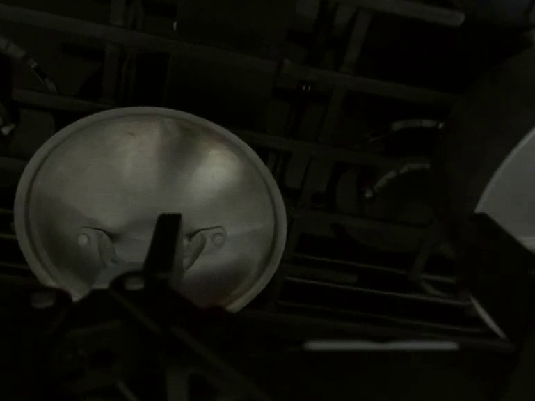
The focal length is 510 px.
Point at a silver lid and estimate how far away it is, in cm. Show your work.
Location: (140, 163)
Endpoints: (16, 196), (284, 215)
Size in the image = √((284 − 16)² + (215 − 196)²) = 269 px
Physical size ≈ 19.1 cm
Distance = focal length × physical size ÷ size in the image = 510 × 19.1 ÷ 269 = 36.2 cm
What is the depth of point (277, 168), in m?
0.378
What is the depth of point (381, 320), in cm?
44.4
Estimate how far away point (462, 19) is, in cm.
31.8
